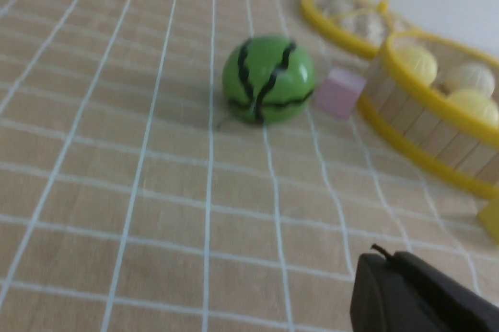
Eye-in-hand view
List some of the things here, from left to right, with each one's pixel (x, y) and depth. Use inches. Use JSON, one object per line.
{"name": "green watermelon ball", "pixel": [266, 80], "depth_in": 12.8}
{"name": "pink block", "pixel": [339, 94], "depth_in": 16.1}
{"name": "round wicker basket", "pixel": [345, 40], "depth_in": 22.2}
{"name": "pale yellow ball", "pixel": [419, 60], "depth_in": 17.2}
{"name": "pale yellow ball", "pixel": [478, 76], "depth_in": 18.2}

